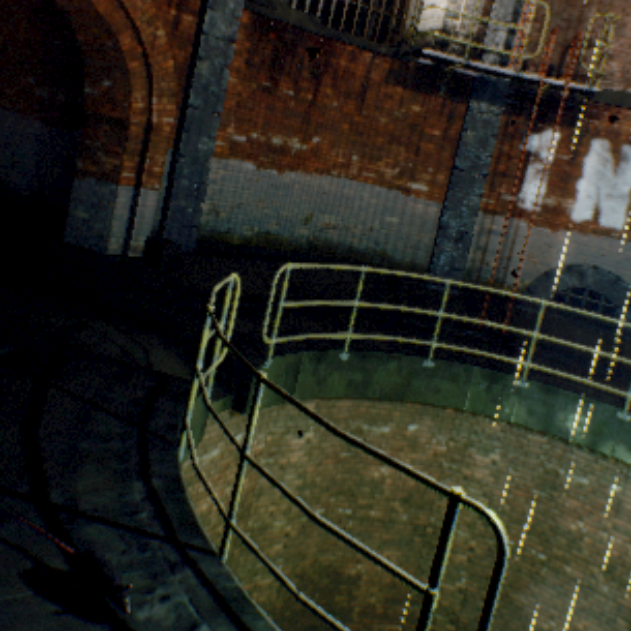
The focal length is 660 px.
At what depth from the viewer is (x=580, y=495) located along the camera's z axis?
10.4 metres

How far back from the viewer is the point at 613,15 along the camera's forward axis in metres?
10.8

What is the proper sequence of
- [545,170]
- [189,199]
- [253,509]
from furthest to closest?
[545,170] > [189,199] > [253,509]

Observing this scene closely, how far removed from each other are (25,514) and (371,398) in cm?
649

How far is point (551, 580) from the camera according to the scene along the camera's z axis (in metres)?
10.8

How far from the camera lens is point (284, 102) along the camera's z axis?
11.4 metres

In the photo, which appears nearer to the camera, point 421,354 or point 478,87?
point 421,354

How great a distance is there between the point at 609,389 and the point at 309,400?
4290mm

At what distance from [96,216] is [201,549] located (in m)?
7.00

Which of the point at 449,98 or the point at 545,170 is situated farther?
the point at 449,98

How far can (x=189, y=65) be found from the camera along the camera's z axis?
1008 centimetres

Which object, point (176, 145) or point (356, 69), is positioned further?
point (356, 69)

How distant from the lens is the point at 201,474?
4.84 meters

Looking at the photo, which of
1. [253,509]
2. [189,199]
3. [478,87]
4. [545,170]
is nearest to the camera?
[253,509]

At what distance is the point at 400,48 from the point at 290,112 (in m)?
2.46

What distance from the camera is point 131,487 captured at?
4.96 m

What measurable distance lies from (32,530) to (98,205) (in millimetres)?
6803

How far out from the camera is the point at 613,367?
11629 mm

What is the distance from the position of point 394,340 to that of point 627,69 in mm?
6920

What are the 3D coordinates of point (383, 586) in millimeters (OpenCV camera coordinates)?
(1094, 4244, 11293)

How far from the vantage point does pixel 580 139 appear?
12367 mm

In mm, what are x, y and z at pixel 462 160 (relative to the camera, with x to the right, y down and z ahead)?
(2846, -3050, 12523)

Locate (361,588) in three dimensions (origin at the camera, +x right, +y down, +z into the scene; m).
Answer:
(0.72, 4.25, 11.22)
